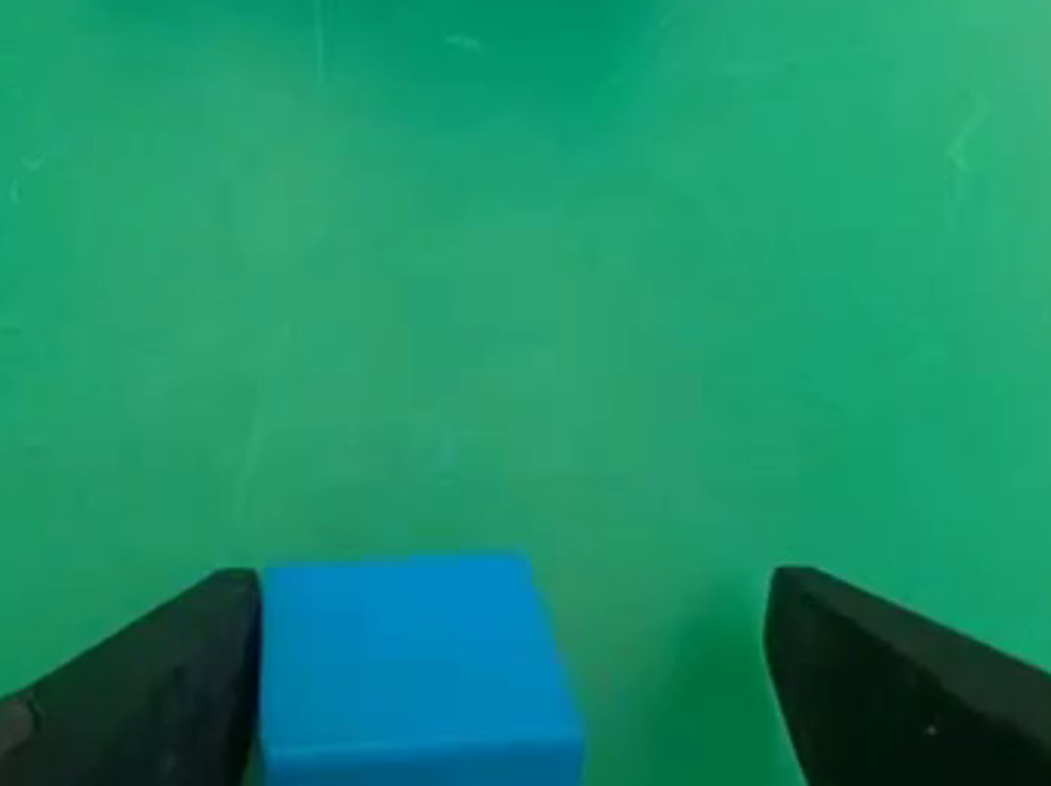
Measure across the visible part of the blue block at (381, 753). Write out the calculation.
Real span ~ 2.7 cm
Endpoints: (266, 760), (581, 742)
Span in pixels = sqrt((581 - 266)**2 + (760 - 742)**2) = 316 px
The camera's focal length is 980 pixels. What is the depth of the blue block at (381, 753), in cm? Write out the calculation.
Depth = focal length * real span / span in pixels = 980 * 2.7 / 316 = 8.4 cm
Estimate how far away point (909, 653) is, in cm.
8.0
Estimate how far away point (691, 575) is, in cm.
11.2
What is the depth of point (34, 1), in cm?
12.3
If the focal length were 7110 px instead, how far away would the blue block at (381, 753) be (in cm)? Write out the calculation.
Depth = focal length * real span / span in pixels = 7110 * 2.7 / 316 = 60.8 cm
